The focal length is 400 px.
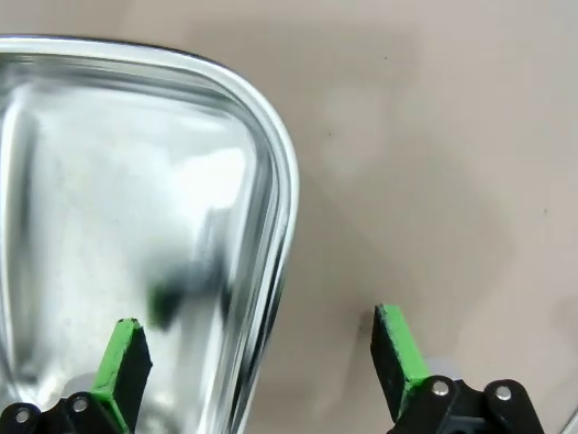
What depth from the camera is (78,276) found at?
0.485ft

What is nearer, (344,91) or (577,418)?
(344,91)

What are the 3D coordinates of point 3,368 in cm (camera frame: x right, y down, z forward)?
(-14.1, 7.4, 15.3)

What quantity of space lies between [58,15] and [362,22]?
0.112 meters

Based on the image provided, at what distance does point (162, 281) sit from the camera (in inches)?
5.79

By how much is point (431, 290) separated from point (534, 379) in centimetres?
8.6

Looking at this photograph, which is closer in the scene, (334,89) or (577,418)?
(334,89)

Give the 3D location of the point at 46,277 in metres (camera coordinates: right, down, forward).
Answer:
(-0.103, 0.025, 0.148)

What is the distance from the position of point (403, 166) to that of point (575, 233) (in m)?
0.088

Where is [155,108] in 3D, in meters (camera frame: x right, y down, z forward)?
(-0.046, -0.038, 0.131)

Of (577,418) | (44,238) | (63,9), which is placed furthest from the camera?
(577,418)

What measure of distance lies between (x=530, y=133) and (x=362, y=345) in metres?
0.108

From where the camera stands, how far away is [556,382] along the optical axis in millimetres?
163

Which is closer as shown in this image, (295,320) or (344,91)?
(344,91)

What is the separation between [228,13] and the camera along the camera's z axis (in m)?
0.123

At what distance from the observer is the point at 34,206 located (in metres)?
0.140

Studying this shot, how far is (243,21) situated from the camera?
12.4cm

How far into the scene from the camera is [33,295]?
15.0 centimetres

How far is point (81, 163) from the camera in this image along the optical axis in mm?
137

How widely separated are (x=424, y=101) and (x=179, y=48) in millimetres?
86

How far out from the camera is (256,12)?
0.123 m

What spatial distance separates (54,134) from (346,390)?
0.523ft

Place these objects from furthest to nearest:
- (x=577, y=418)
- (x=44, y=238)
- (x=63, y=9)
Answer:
1. (x=577, y=418)
2. (x=44, y=238)
3. (x=63, y=9)
